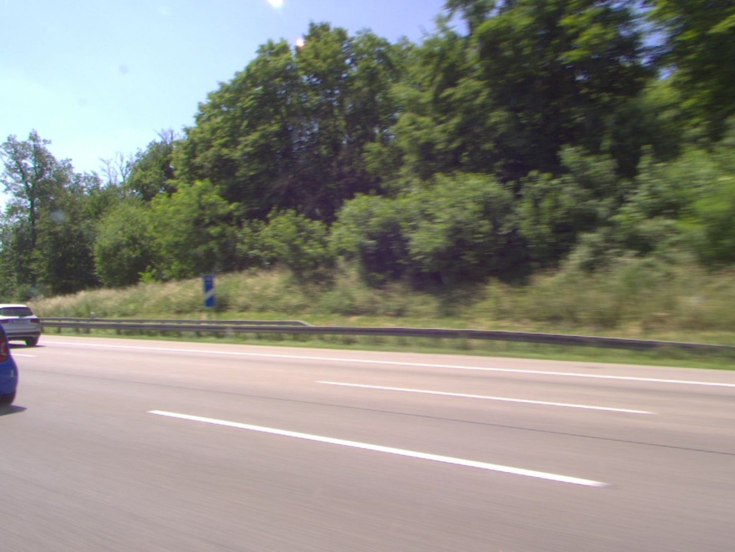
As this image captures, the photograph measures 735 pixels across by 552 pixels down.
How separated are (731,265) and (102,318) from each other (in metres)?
30.1

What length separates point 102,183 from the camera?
3179 inches

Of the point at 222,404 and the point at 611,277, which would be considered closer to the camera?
the point at 222,404

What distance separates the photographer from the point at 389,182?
28.9 meters

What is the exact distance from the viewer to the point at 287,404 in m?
8.61

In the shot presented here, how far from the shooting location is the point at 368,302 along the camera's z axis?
960 inches

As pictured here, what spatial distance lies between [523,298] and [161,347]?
1389 centimetres

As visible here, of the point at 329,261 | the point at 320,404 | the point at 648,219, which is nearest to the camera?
the point at 320,404

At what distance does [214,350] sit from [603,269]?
560 inches

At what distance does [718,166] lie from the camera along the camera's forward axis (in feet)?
74.1

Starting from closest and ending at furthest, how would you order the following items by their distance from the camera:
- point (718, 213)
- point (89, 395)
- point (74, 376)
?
point (89, 395) < point (74, 376) < point (718, 213)

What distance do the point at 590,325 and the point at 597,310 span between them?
1.86 feet

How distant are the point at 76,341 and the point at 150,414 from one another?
1973 cm

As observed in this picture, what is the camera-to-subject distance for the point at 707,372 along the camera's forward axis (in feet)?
41.6

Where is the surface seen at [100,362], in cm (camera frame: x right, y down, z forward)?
(-726, 229, 1524)

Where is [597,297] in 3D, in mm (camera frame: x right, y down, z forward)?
(7823, 706, 18141)

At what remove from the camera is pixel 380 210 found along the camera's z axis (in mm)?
27152

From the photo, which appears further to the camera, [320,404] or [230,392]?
[230,392]

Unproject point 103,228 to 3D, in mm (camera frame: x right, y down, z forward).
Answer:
(-25862, -4449, 55430)

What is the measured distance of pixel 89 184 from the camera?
3195 inches

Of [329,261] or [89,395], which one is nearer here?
[89,395]

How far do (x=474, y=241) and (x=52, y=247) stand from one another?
203ft

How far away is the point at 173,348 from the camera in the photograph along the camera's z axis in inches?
802
